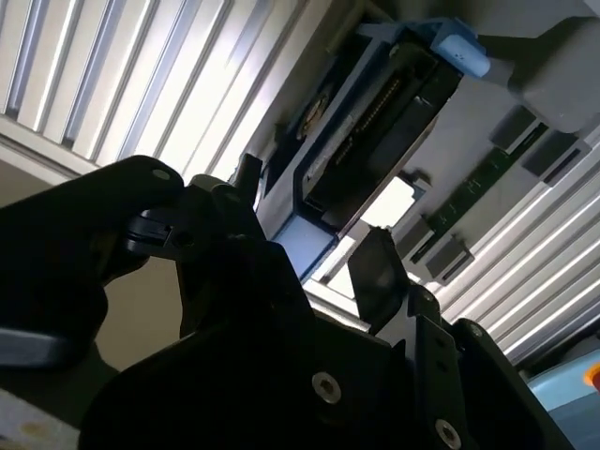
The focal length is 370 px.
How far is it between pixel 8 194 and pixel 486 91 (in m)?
0.377

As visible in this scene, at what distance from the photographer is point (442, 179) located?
0.941 feet

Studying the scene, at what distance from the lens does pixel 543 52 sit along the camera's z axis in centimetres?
12.7

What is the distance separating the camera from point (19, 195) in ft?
0.986

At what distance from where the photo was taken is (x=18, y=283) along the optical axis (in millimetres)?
58

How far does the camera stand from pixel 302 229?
0.441ft

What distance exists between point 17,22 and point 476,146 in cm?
32.5

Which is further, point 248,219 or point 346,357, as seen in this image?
point 248,219

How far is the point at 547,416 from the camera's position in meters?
0.086

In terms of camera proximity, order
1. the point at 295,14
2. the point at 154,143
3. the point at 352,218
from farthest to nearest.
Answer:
the point at 154,143, the point at 295,14, the point at 352,218

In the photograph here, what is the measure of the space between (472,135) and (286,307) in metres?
0.248

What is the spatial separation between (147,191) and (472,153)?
25.5cm

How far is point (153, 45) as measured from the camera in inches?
9.69

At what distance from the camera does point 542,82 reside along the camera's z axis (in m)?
0.126

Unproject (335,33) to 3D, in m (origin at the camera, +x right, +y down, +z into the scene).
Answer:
(0.023, -0.128, 0.241)

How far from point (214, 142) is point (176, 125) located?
0.029 m

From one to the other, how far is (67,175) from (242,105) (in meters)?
0.155

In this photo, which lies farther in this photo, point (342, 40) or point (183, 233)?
point (342, 40)

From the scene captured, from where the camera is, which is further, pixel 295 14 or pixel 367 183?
pixel 295 14

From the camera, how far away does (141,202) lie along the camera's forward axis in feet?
0.282

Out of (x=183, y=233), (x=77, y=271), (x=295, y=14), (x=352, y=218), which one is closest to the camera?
(x=77, y=271)

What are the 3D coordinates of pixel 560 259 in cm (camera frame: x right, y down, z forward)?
(23.8, 2.8, 33.6)

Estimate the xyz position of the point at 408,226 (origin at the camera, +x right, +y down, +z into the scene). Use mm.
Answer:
(89, -2, 304)
